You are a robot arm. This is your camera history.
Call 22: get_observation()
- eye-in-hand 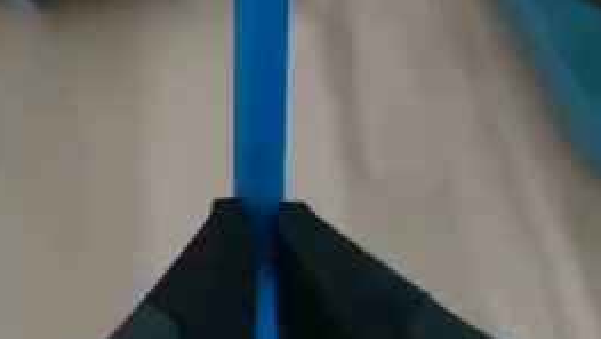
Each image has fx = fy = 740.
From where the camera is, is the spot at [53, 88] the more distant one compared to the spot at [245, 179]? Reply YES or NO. YES
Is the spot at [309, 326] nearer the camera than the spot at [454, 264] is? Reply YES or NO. YES
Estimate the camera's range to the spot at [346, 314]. About 7.4 cm
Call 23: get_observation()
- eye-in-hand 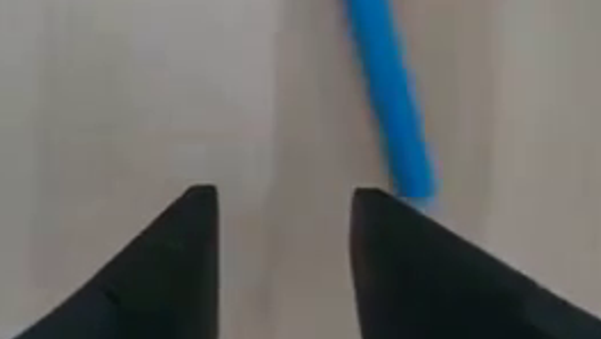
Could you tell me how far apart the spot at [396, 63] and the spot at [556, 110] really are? About 4.1 cm
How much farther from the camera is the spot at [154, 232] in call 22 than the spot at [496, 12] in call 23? 19.4 cm
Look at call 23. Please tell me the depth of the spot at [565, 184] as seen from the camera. About 17.5 cm
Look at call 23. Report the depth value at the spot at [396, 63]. About 15.7 cm
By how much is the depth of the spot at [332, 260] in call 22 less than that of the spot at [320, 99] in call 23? 6.7 cm
